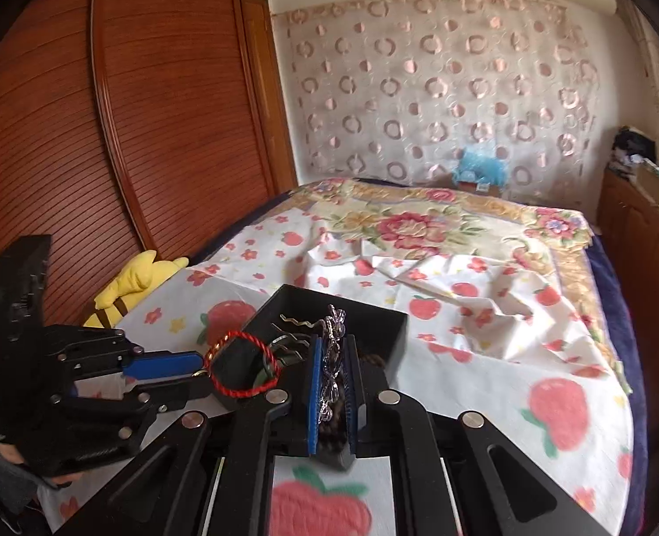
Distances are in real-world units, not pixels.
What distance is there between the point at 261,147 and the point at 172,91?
54.7cm

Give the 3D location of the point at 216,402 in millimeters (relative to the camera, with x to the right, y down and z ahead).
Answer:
(-111, 130, 226)

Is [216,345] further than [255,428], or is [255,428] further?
[216,345]

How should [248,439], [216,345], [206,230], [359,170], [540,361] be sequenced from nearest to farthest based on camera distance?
[248,439], [216,345], [540,361], [206,230], [359,170]

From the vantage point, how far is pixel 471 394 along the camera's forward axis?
19.5 centimetres

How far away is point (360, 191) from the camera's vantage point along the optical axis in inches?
51.10

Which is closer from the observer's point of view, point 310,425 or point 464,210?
point 310,425

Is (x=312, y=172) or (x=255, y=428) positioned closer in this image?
(x=255, y=428)

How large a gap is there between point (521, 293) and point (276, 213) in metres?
0.954

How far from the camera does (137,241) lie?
0.782 meters

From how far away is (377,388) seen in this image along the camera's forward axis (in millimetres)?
83

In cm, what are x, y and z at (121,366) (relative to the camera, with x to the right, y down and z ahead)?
(-14.0, 6.4, 13.4)

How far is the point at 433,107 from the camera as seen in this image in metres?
1.513

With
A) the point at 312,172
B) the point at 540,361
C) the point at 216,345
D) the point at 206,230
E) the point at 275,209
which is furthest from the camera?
the point at 312,172

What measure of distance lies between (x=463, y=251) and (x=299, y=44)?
6.500ft

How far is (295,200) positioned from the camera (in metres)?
1.225

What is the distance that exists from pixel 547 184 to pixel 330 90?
1705mm

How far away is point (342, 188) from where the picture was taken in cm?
132.2

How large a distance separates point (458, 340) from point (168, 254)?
96.5 cm

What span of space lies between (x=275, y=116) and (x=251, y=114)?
0.960m

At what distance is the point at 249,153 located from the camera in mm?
1147

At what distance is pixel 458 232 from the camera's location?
92.7 centimetres

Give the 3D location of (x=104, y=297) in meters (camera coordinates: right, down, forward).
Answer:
(-0.557, 0.067, 0.496)
